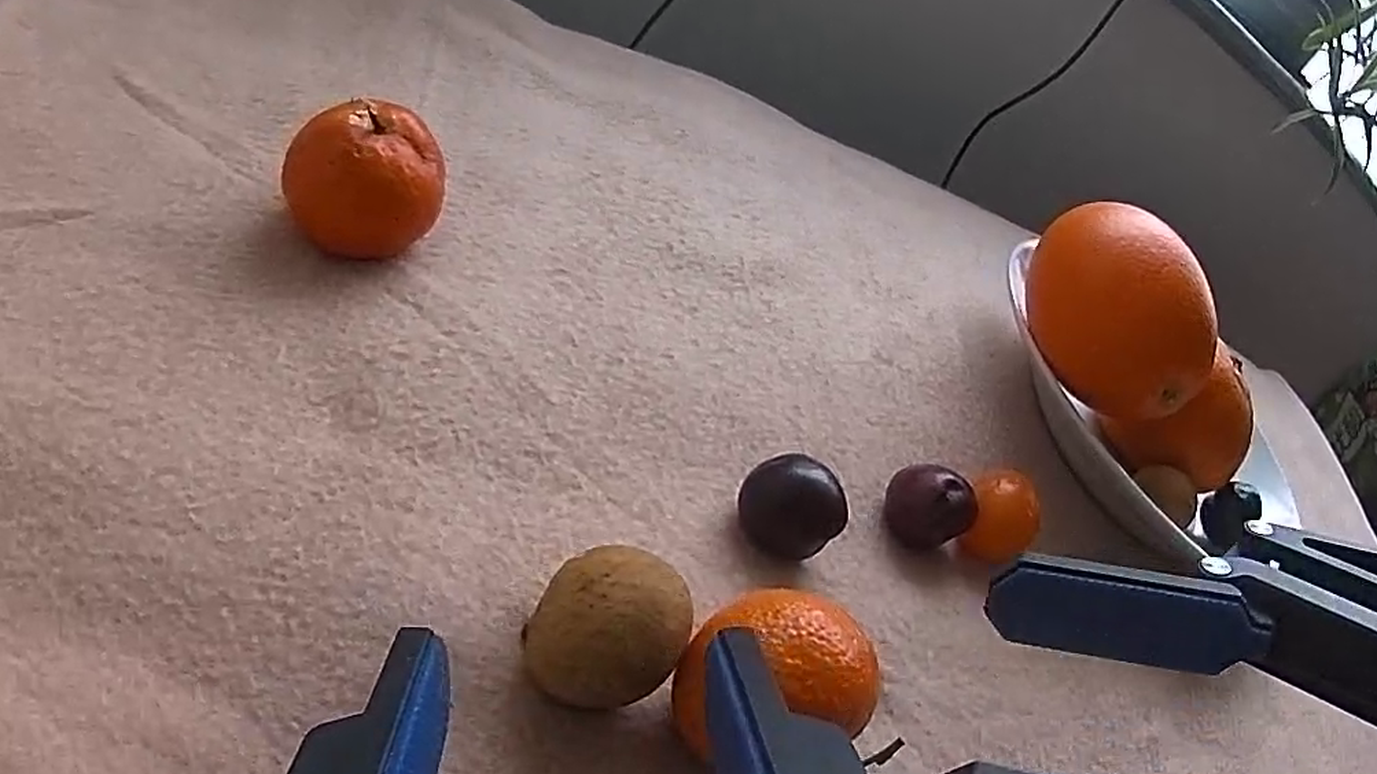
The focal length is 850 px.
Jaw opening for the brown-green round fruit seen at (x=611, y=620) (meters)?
0.026
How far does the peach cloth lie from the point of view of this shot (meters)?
0.131
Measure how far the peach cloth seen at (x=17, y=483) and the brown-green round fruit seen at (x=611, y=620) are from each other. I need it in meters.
0.111
